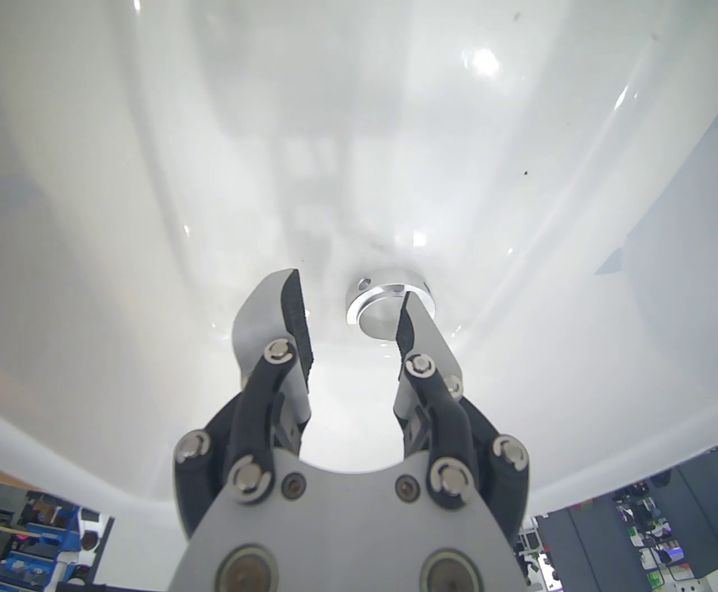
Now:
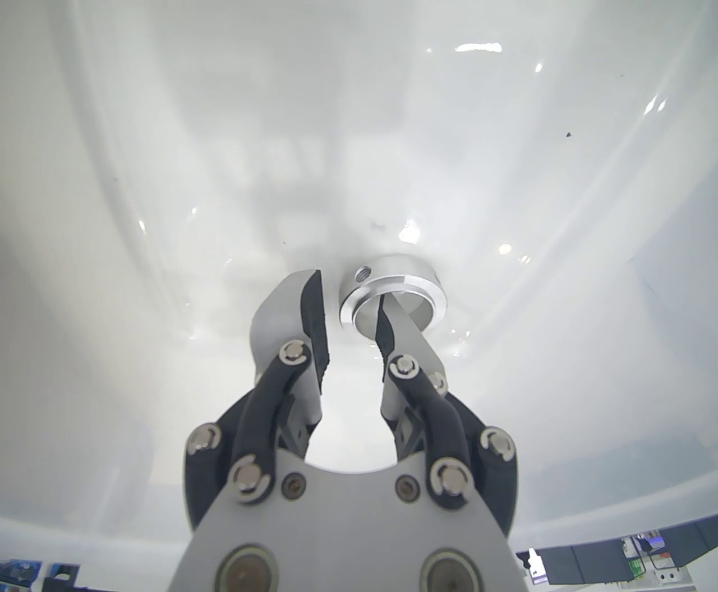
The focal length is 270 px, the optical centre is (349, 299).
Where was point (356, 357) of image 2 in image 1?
[368, 356]
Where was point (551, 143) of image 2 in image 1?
[521, 163]
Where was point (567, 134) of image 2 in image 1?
[534, 155]
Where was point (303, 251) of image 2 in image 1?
[318, 259]
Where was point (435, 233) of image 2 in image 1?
[429, 241]
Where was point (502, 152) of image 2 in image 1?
[480, 173]
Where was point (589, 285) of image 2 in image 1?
[572, 281]
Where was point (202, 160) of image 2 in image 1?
[238, 189]
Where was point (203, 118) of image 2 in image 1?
[240, 157]
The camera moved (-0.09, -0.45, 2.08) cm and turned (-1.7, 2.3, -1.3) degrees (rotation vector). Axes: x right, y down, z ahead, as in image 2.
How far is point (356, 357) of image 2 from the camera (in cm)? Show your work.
In image 1: (368, 356)
Lens distortion: small
With the camera's turn undone = (368, 356) rotated by (1.7, -2.3, 1.3) degrees = (356, 348)
Disparity in y = 348 - 357 = -9 px, too small to triangulate
Depth by eye ≈ 16.9 cm
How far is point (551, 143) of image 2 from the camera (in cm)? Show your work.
In image 1: (521, 163)
Lens distortion: too large to triangulate
Depth by eye ≈ 8.6 cm
